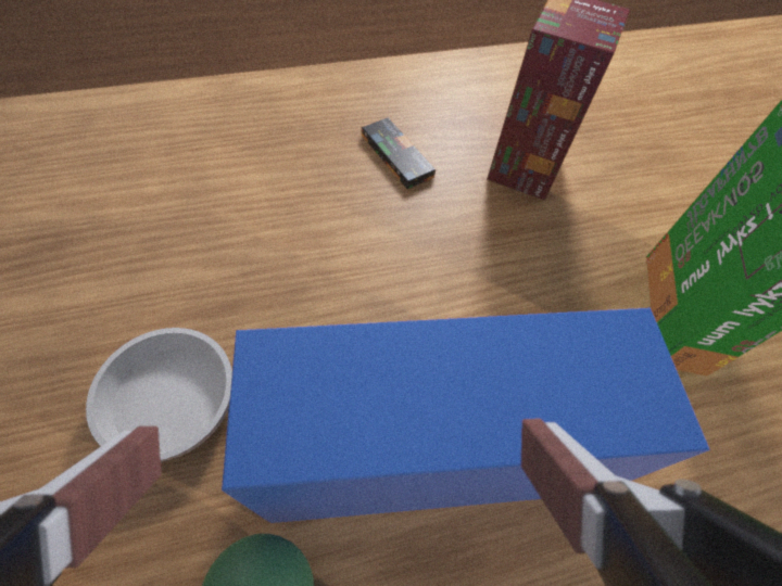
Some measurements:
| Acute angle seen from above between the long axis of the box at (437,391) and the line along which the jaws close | 4 degrees |
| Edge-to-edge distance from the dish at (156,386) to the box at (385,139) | 0.213 m |
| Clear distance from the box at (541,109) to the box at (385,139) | 0.048 m |
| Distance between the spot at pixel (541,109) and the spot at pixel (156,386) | 0.343 m |
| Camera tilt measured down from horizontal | 59 degrees |
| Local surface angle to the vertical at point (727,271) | 0 degrees |
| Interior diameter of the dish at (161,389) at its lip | 0.081 m |
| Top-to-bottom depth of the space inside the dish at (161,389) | 0.016 m |
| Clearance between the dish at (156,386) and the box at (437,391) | 0.025 m |
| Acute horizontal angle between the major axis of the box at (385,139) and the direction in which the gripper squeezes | 59 degrees |
